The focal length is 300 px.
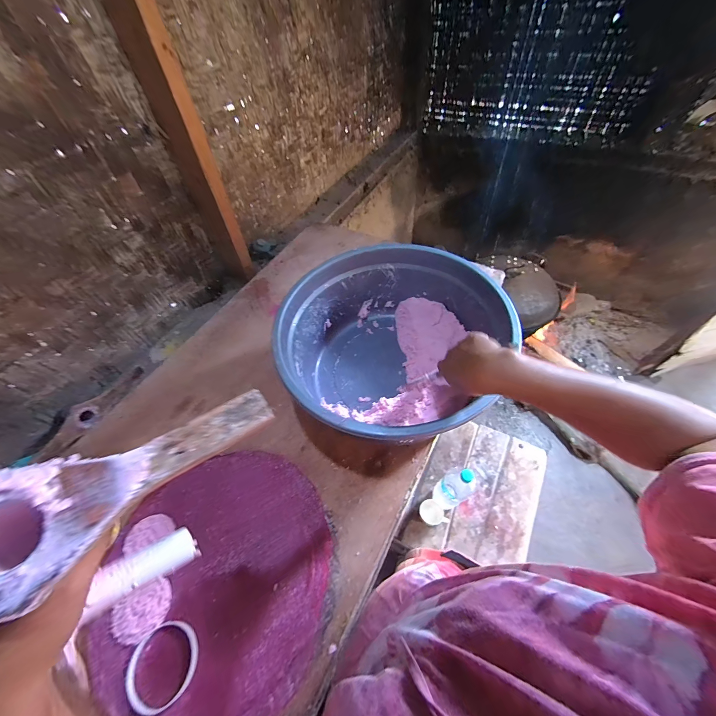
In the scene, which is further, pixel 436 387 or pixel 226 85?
pixel 226 85

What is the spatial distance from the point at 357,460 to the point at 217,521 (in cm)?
26.2

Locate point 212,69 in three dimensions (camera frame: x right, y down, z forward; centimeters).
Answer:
(-34.7, -68.9, 71.9)

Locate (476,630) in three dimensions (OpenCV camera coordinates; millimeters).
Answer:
(99, 228, 252)

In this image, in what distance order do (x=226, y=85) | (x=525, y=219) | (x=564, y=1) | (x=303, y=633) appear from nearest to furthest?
(x=303, y=633), (x=226, y=85), (x=564, y=1), (x=525, y=219)

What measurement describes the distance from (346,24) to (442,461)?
1.592m

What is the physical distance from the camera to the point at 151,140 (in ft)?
2.250

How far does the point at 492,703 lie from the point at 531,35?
2.042 meters

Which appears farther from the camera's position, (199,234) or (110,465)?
(199,234)

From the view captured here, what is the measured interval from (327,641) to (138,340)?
0.845 metres

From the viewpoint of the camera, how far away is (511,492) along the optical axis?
108.6cm

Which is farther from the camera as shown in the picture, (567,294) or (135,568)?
(567,294)

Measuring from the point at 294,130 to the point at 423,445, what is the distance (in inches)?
42.78

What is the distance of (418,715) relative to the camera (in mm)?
218

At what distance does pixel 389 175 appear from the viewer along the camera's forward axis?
1553 mm

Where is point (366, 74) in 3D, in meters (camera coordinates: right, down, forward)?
(0.036, -1.149, 1.217)

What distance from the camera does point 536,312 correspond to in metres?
1.455

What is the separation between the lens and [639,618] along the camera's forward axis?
0.194m

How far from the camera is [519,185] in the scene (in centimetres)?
153.7

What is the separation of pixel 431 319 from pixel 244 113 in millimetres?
779

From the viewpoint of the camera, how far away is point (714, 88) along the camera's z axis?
1189 millimetres

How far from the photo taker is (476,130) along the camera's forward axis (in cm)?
160.3

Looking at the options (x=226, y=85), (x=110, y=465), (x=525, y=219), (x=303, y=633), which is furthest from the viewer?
(x=525, y=219)
